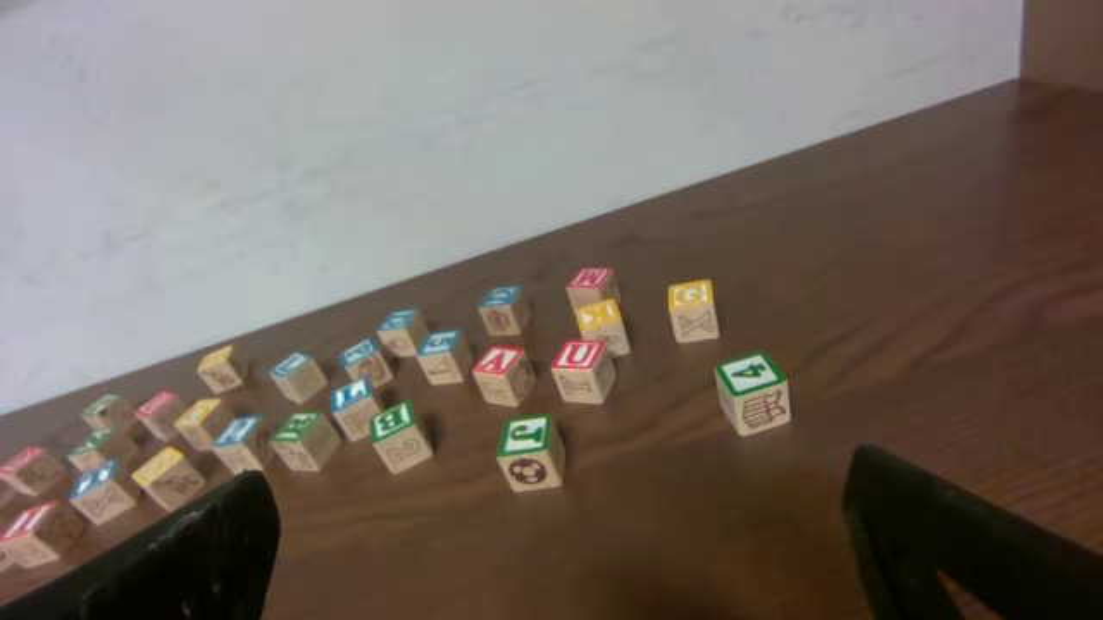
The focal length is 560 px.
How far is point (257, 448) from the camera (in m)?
0.414
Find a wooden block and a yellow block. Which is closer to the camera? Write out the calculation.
Wooden block: at (529, 446), depth: about 31.2 cm
Yellow block: at (595, 316), depth: about 40.1 cm
Comparison: 31.2 < 40.1
Closer: wooden block
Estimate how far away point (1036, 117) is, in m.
0.511
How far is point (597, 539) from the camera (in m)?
0.284
